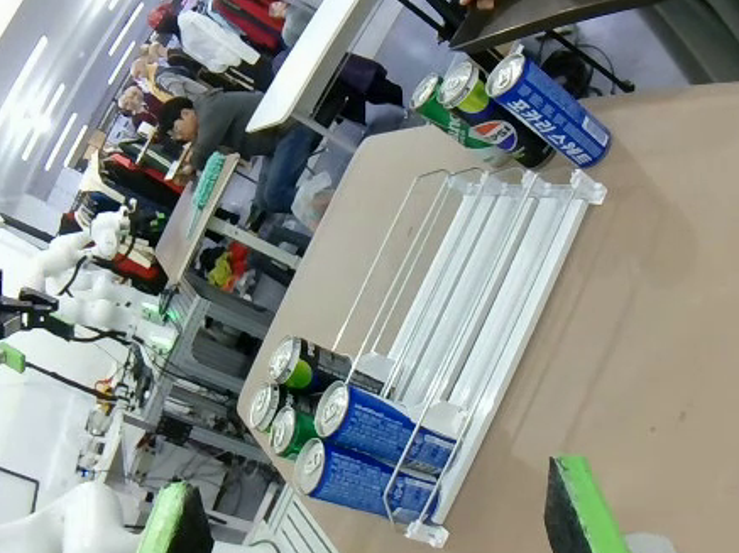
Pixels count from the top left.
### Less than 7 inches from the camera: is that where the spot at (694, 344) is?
No.

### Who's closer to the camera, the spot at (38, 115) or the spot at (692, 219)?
The closer one is the spot at (692, 219).

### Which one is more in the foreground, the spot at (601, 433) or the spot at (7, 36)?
The spot at (601, 433) sits closer.

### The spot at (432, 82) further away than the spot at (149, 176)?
No.

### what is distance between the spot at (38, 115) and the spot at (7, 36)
My estimate is 26.4 inches.

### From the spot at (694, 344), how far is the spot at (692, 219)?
roughly 4.5 inches

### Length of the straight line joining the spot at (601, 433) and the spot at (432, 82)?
Best guess: 17.4 inches.

